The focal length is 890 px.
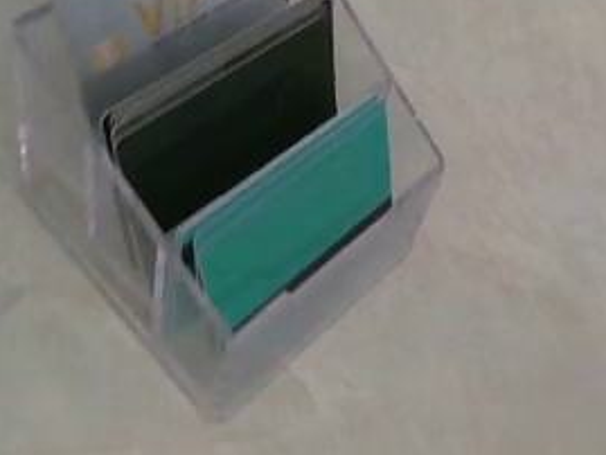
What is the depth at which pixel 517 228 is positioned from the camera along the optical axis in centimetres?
35.9

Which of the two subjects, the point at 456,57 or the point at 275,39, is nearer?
the point at 275,39

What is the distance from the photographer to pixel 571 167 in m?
0.39

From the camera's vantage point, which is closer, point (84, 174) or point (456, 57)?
point (84, 174)

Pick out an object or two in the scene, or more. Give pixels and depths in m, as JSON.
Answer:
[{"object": "teal card", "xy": [291, 206], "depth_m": 0.266}, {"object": "dark grey card", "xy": [228, 122], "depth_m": 0.260}]

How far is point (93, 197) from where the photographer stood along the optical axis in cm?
24.5

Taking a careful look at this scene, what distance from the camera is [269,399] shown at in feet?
0.94

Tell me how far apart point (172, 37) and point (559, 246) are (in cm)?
18.9

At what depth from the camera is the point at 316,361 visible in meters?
0.30

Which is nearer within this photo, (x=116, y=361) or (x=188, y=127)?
(x=188, y=127)

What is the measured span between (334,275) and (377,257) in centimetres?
2.9

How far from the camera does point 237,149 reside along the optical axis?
26.9cm

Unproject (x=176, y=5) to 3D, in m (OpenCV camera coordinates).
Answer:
(-0.036, -0.064, 0.260)

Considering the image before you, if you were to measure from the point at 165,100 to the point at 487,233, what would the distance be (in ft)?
0.53

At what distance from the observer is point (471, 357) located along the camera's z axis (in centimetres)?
32.7

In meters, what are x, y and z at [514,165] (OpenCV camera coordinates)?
(0.090, -0.026, 0.371)

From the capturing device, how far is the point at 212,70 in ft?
0.81

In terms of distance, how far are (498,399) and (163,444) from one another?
129 millimetres
